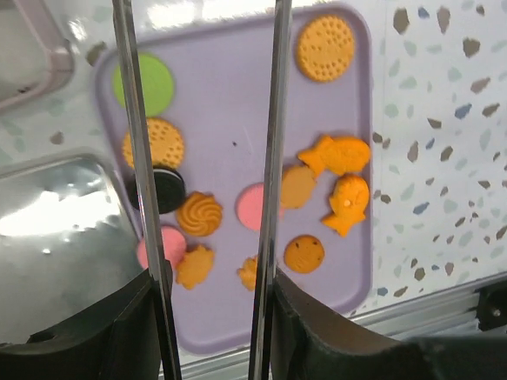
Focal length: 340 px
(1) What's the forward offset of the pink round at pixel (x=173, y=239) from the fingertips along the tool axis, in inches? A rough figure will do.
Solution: about 4 inches
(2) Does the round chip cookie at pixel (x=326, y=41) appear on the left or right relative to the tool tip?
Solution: right
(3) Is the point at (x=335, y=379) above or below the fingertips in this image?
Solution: below
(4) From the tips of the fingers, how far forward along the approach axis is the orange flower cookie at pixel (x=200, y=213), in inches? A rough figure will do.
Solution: about 4 inches
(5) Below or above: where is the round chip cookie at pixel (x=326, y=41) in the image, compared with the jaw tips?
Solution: above
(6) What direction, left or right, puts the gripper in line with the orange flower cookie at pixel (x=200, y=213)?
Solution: left
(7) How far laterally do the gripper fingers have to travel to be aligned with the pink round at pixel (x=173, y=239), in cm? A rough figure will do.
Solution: 4 centimetres left
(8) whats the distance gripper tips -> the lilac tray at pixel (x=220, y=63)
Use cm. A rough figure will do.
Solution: about 18 centimetres
